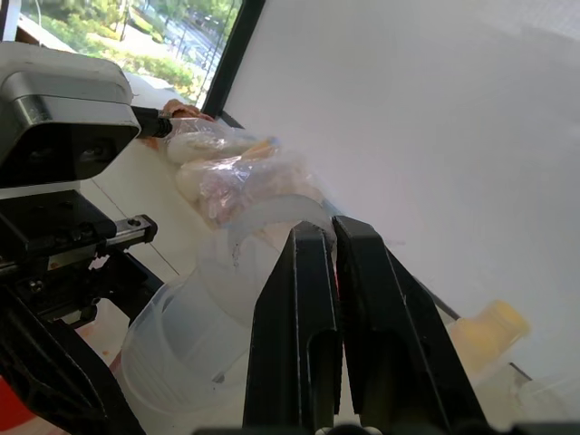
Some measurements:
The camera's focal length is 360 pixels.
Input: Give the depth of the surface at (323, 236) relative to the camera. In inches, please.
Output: The depth is 3.2 in.
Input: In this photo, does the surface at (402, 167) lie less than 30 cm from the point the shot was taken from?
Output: No
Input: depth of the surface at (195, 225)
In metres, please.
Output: The surface at (195, 225) sits about 0.512 m away.
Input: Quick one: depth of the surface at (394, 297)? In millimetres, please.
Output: I'd say 64 mm.
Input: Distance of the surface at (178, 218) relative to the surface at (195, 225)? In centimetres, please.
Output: I get 2.5 cm.
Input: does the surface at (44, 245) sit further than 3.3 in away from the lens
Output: Yes
